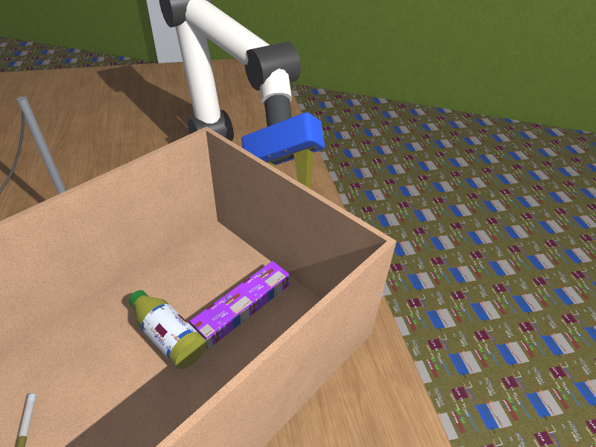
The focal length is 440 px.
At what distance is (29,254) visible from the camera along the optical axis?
63.0 centimetres

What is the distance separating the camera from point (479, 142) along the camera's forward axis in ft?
8.639

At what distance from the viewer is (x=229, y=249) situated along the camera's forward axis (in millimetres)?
855

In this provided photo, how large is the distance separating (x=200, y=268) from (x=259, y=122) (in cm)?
54.0

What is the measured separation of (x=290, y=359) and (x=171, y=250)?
430mm

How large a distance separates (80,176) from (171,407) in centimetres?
62.5

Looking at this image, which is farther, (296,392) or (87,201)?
(87,201)

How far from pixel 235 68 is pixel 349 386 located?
1.138m

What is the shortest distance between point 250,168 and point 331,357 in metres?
0.324

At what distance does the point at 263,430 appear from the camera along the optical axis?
558 millimetres

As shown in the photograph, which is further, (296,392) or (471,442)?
(471,442)

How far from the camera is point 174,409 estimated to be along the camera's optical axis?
2.054ft

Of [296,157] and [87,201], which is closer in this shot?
[87,201]

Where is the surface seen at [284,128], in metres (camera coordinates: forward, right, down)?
(0.744, -0.022, -0.161)

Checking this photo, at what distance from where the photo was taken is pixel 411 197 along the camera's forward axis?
2234 millimetres

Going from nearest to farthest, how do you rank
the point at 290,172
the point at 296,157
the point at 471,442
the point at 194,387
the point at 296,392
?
the point at 296,392
the point at 194,387
the point at 296,157
the point at 290,172
the point at 471,442

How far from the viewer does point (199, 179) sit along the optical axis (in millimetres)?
811

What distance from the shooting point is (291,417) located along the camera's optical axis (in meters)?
0.626

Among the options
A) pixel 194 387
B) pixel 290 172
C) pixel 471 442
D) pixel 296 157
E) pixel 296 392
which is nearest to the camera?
pixel 296 392

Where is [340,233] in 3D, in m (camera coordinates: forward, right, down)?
(0.643, 0.062, 0.015)

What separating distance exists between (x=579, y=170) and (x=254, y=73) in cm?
234.3

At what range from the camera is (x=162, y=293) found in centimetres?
77.3

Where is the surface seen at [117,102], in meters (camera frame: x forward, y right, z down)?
(1.265, -0.522, -0.350)
